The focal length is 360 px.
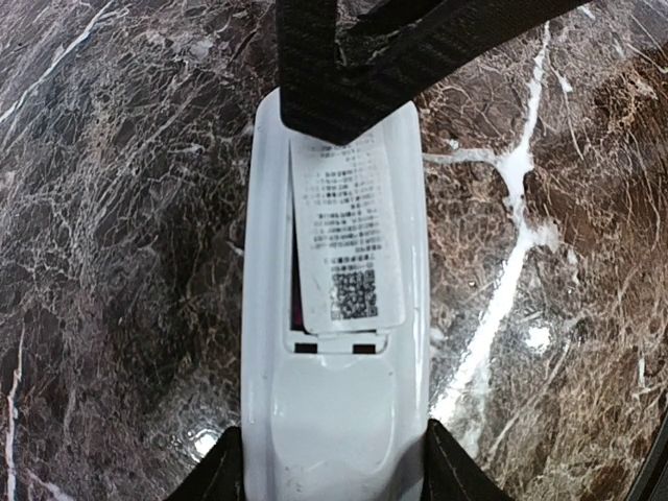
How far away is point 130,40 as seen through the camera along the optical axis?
0.438 feet

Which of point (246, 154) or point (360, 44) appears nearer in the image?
point (360, 44)

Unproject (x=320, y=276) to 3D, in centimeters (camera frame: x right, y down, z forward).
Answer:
(-0.1, 0.5, 8.2)

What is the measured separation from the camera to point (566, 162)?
0.369 feet

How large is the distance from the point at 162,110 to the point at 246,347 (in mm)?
97

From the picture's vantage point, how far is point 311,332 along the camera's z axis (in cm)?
8.1

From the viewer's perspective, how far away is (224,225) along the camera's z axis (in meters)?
0.11

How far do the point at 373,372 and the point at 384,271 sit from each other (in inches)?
0.92

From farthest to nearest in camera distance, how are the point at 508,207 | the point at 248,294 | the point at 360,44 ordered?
the point at 508,207
the point at 248,294
the point at 360,44

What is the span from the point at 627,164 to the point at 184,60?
0.19 m

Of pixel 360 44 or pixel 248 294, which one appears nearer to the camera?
pixel 360 44

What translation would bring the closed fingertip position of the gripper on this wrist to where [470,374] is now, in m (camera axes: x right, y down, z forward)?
(0.042, -0.017, 0.006)

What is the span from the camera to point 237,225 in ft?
0.36

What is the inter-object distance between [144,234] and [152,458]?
0.08 meters

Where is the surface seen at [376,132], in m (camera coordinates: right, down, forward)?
(0.013, -0.030, 0.086)

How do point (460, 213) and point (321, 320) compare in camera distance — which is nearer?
point (321, 320)

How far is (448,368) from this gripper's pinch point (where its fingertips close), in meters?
0.04

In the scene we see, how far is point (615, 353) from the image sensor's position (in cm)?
9.7

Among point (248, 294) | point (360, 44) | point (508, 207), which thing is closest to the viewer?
point (360, 44)

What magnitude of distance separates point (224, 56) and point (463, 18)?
0.361ft

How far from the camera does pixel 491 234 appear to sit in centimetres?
10.8

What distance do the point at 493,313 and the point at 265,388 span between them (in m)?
0.07

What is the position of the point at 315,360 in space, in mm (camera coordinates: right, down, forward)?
(-2, 25, 81)

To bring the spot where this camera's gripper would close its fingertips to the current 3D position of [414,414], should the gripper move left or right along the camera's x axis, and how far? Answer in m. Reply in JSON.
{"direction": "right", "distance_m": 0.019}

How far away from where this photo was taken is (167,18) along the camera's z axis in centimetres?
13.5

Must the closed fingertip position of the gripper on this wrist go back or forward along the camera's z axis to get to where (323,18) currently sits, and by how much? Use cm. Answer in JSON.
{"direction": "back", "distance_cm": 4.2}

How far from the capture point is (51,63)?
136mm
